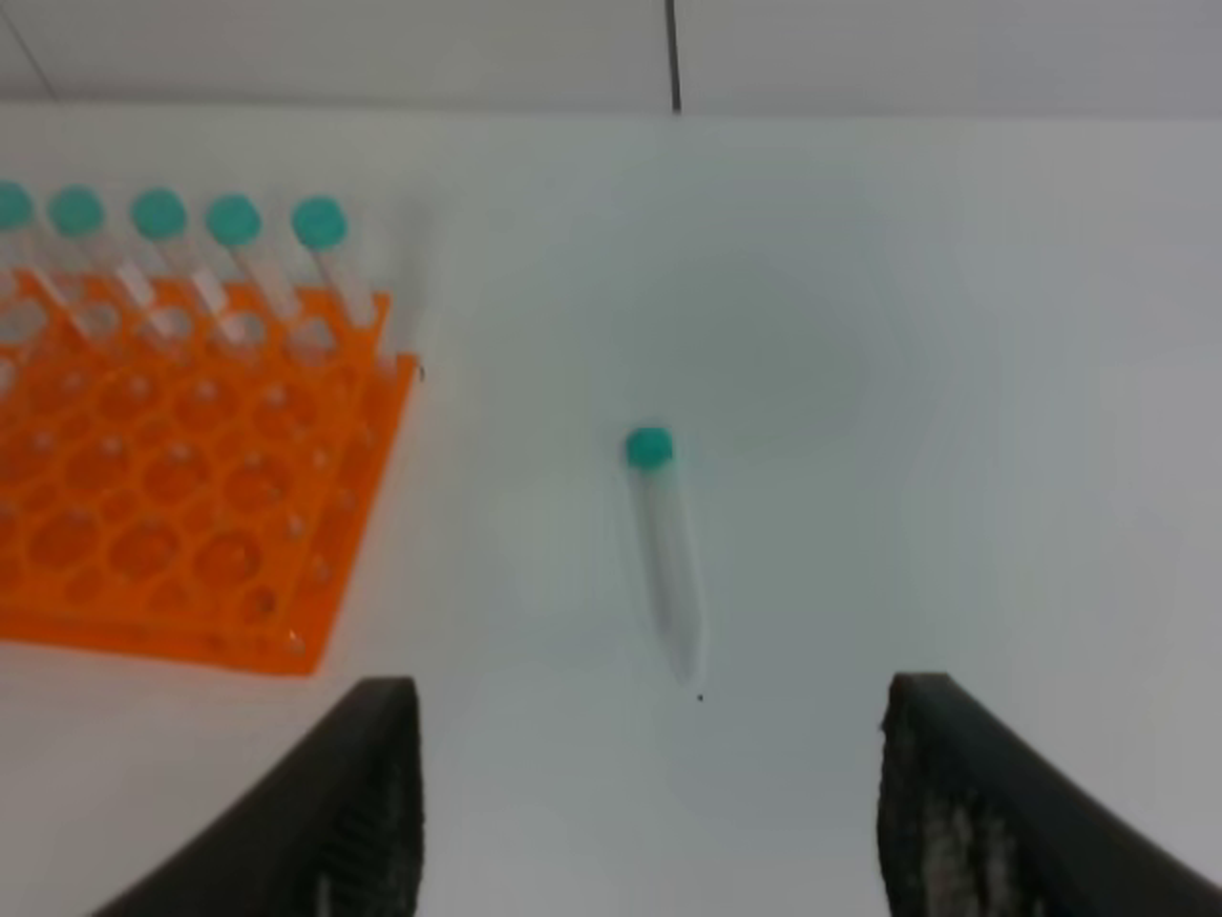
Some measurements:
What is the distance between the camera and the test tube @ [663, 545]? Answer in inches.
19.5 inches

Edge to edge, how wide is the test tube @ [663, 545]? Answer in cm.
2.2 centimetres

